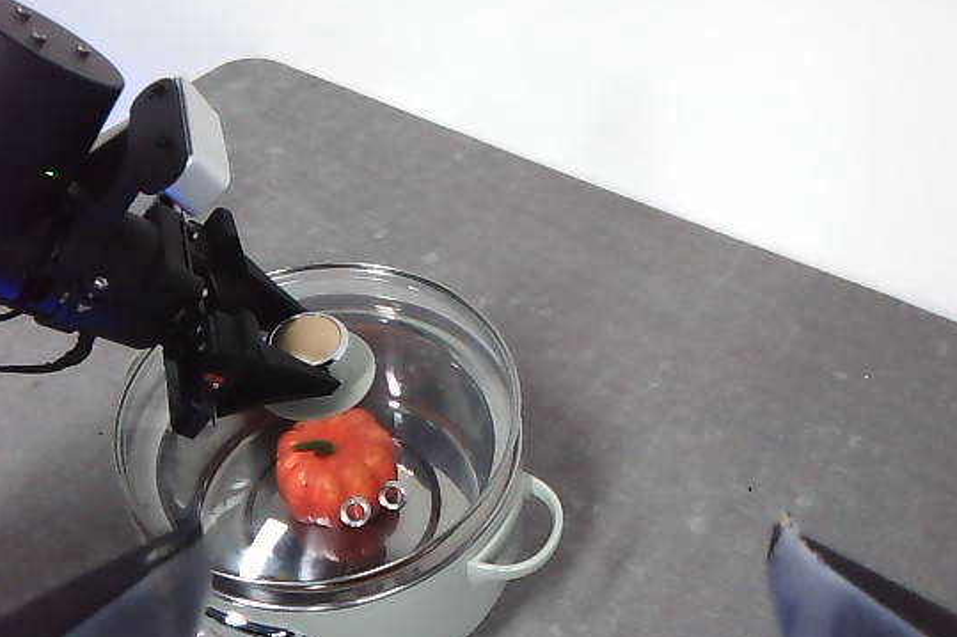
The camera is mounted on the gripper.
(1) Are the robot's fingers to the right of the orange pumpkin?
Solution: Yes
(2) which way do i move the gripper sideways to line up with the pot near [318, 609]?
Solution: left
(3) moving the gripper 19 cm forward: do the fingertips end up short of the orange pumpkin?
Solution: Yes
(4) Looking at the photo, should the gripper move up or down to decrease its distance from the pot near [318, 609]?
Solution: down
